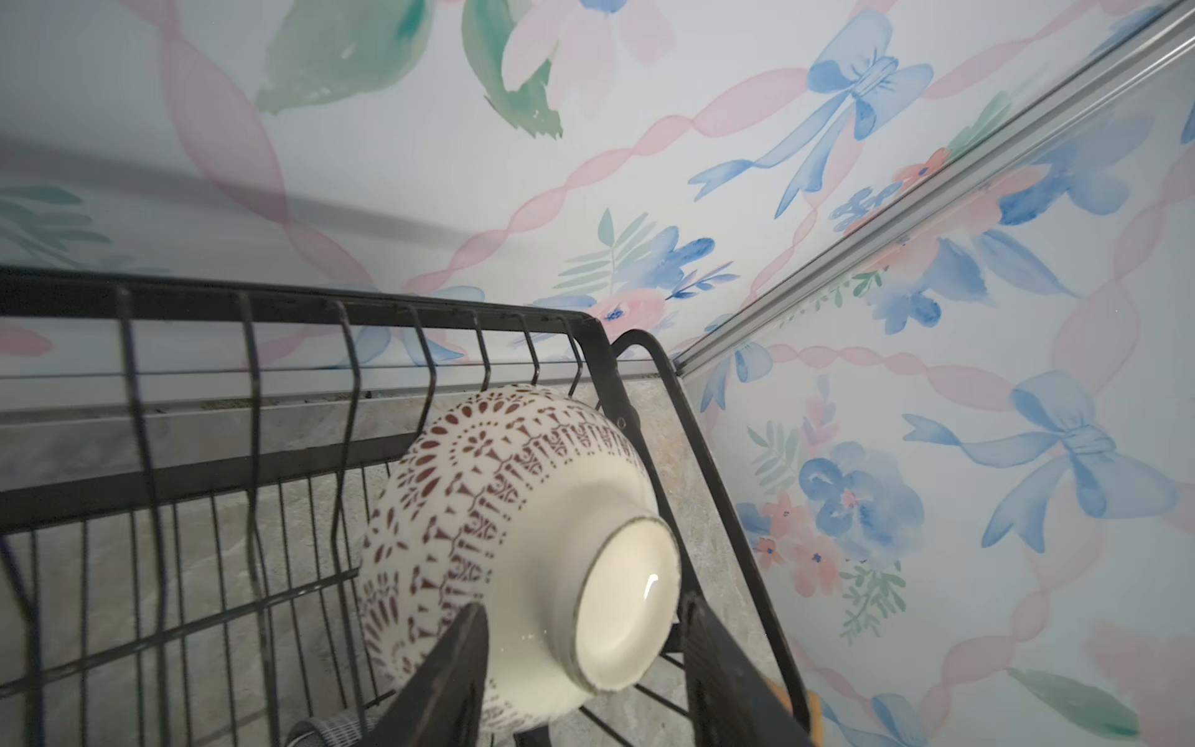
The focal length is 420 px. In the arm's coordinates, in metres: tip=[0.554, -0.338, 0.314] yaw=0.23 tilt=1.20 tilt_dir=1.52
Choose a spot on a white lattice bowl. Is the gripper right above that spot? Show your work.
White lattice bowl: pixel (512, 520)
Where the gripper would land: (546, 627)
Offset right in the image ≈ -0.013 m
Offset up in the image ≈ 0.024 m
Image right, in the arm's axes = (cos(yaw), sin(yaw)) = (cos(0.23), sin(0.23)) = (0.974, 0.228)
Image up, in the arm's axes = (-sin(yaw), cos(yaw)) = (-0.228, 0.974)
Move = offset right · image right + offset up · image up = -0.013 · (0.974, 0.228) + 0.024 · (-0.228, 0.974) = (-0.018, 0.020) m
New position = tip + move = (0.554, -0.338) + (-0.018, 0.020) = (0.536, -0.318) m
Distance to move = √((-0.018)² + 0.020²) = 0.027 m
Lined up (within 0.02 m)? 0.027 ≥ 0.02, so no
